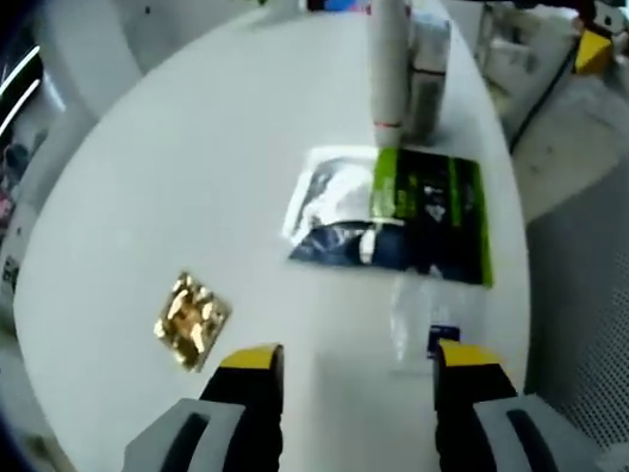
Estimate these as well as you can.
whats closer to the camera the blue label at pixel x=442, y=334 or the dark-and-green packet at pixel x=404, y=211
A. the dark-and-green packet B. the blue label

B

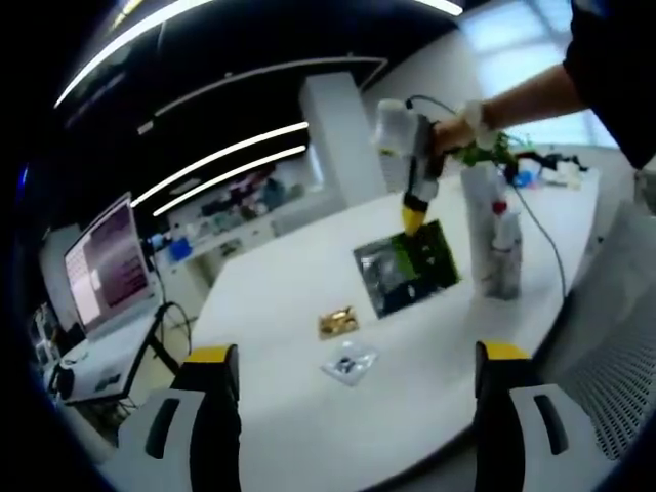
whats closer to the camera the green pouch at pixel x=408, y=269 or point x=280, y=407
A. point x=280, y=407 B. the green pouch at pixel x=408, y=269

A

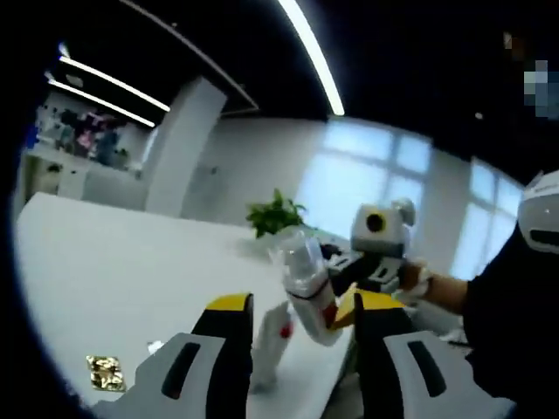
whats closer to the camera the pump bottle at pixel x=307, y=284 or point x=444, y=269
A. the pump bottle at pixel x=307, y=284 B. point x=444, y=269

A

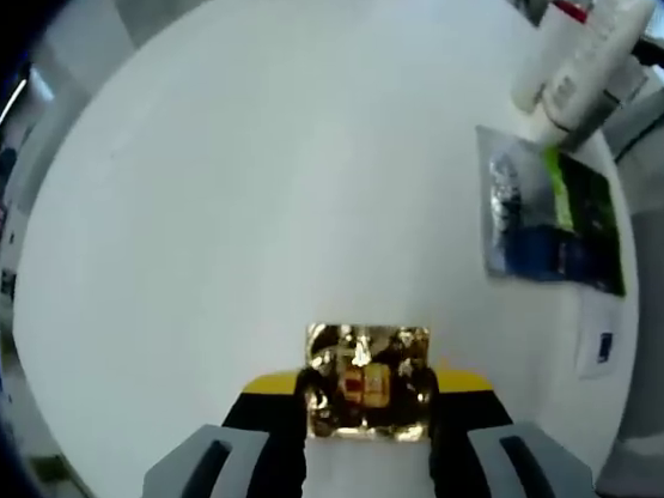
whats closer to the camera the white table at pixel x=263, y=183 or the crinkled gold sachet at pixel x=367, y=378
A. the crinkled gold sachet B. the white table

A

